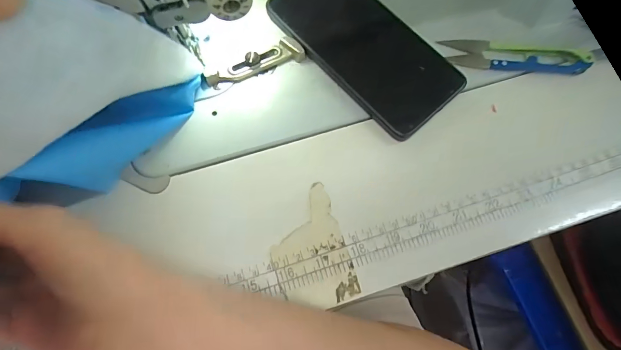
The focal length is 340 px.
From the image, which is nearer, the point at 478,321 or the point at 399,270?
the point at 399,270

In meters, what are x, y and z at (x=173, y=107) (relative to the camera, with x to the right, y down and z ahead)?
(-0.102, -0.050, 0.255)

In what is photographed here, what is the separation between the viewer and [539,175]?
25.0cm

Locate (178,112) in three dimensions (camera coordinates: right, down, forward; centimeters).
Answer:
(-10.0, -4.7, 26.1)

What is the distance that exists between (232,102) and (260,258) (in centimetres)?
12.4

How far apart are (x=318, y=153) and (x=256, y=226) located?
0.07 m

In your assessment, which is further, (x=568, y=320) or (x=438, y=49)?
(x=568, y=320)

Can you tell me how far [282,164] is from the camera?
0.839ft

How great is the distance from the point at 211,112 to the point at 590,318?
52.8 cm

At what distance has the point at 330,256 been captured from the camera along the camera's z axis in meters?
0.24

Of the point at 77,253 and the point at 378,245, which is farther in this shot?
the point at 378,245

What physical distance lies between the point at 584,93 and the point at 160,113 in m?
0.32

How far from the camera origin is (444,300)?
0.70 meters

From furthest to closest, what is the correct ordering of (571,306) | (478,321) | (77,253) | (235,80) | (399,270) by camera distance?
1. (478,321)
2. (571,306)
3. (235,80)
4. (399,270)
5. (77,253)

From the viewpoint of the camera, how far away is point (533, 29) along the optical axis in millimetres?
290

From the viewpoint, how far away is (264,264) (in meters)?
0.23

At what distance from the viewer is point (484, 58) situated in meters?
0.28

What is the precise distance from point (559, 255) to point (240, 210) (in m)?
0.46

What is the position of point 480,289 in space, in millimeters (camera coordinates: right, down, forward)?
(339, 227, 680)

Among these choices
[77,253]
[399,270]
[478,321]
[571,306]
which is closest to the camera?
[77,253]

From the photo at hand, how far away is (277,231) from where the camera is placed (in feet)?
0.79

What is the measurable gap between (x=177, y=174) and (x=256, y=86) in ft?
0.31

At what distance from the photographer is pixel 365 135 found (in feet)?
0.86
